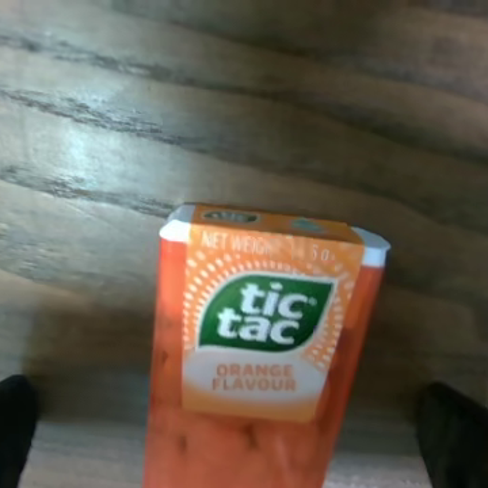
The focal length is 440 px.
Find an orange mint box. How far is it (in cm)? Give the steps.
Position in the image: (270, 278)
Opposite edges: (154, 344), (358, 358)
Apparent size = √((358 - 154)² + (358 - 344)²) = 204 px
True size ≈ 3.7 cm
Depth = focal length × true size / apparent size = 440 × 3.7 / 204 = 8.0 cm
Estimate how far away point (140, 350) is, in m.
0.094
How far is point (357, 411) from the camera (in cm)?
9.7
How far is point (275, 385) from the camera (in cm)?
7.9
